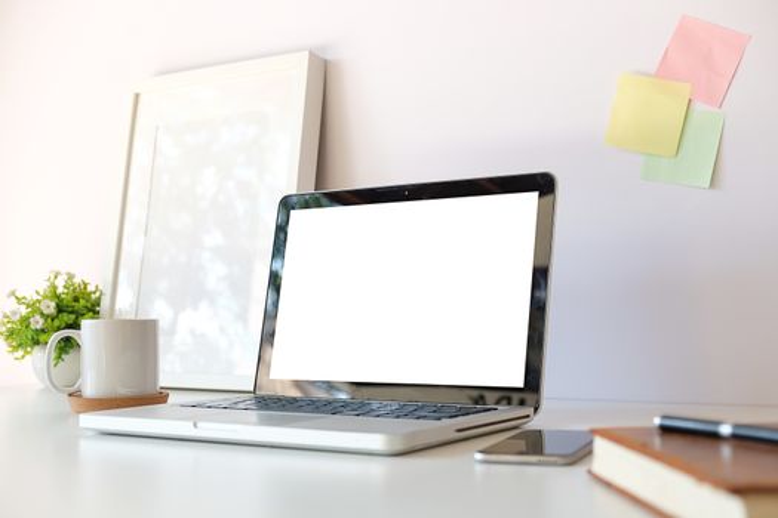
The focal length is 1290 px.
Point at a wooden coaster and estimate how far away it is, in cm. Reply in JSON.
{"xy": [113, 403], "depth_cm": 110.6}
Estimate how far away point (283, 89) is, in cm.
139.4
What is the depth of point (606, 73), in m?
1.241
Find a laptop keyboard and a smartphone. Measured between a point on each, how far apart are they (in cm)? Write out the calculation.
Laptop keyboard: pixel (346, 407), depth ≈ 103.3 cm
Smartphone: pixel (540, 447), depth ≈ 88.9 cm
Gap across the image ≈ 13.9 cm
Depth gap = 103.3 - 88.9 = 14.4 cm
Distance = sqrt(gap across the image^2 + depth gap^2) = sqrt(13.9^2 + 14.4^2) = 20.0 cm
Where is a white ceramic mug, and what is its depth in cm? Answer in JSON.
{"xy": [111, 358], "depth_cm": 112.2}
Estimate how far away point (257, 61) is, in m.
1.417
